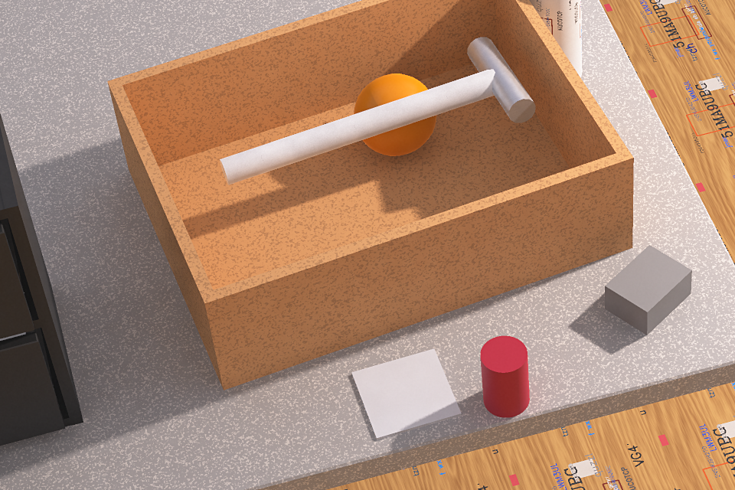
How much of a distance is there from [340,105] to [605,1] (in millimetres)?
1254

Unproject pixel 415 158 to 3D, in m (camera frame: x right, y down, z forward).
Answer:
(0.046, -0.083, 2.082)

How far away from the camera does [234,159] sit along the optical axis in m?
1.985

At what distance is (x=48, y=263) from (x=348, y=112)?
1.095 ft

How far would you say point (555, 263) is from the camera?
6.437ft

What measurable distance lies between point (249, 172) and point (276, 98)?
13.7 cm

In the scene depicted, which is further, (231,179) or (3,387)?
(231,179)

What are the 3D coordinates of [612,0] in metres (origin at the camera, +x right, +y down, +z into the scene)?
(0.376, -0.375, 3.305)

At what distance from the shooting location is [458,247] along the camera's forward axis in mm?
1897

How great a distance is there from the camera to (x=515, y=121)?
1.996 meters

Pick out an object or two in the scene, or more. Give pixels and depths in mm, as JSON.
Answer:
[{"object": "block", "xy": [648, 289], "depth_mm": 1910}, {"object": "tile", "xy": [406, 393], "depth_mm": 1893}]

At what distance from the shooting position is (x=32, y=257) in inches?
68.53

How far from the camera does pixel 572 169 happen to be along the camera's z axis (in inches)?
74.59

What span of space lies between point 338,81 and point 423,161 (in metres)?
0.120

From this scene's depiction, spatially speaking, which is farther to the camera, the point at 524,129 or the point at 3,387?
the point at 524,129

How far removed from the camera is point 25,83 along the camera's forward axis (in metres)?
2.204

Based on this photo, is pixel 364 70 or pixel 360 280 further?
pixel 364 70

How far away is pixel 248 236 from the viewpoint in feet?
6.668
